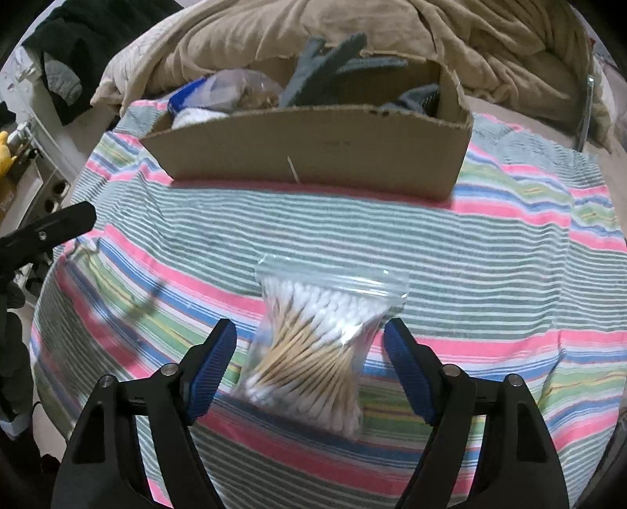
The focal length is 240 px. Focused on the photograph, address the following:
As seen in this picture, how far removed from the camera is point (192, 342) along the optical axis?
140 millimetres

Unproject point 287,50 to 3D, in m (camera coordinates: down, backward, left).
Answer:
(-0.378, -0.320, 0.041)

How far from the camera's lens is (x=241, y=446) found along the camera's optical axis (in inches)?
3.87

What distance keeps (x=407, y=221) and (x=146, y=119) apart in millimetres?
440

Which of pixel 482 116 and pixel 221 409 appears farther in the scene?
pixel 482 116

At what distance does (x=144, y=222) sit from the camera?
0.19 m

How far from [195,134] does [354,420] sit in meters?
0.20

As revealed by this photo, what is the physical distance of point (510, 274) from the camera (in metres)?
0.11

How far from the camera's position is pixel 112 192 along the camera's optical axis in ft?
0.84

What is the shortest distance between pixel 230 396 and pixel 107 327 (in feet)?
0.34

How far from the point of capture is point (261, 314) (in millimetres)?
145

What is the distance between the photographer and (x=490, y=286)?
4.50 inches

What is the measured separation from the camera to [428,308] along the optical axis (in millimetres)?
122

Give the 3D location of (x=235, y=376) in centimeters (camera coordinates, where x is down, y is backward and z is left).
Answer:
(7.2, -12.7, 4.5)

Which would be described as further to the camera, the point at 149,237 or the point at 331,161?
the point at 149,237

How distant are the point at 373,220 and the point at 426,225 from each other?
0.04 m

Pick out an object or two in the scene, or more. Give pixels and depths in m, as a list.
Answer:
- striped towel (490,281): 0.115 m

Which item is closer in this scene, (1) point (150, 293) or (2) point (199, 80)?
(1) point (150, 293)
